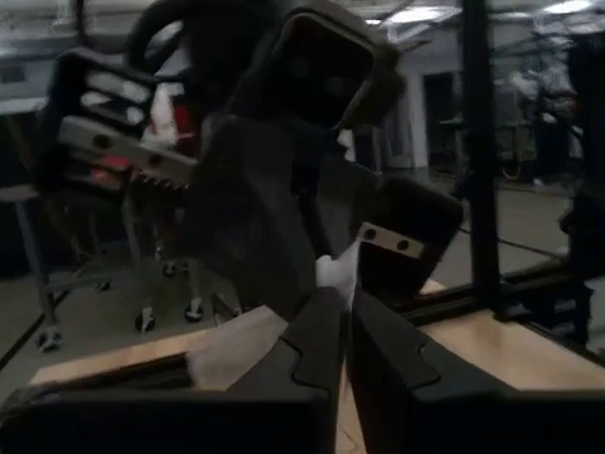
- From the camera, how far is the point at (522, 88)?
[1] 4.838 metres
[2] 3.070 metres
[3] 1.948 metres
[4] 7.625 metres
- [1]
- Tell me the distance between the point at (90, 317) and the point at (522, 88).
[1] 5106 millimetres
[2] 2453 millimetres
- [1]
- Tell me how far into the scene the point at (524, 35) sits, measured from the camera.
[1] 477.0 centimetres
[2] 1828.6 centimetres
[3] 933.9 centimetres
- [1]
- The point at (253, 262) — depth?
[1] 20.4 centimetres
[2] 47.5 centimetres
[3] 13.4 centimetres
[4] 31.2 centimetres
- [3]
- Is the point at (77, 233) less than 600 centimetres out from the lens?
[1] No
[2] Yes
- [2]
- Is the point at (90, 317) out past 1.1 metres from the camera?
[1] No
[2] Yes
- [2]
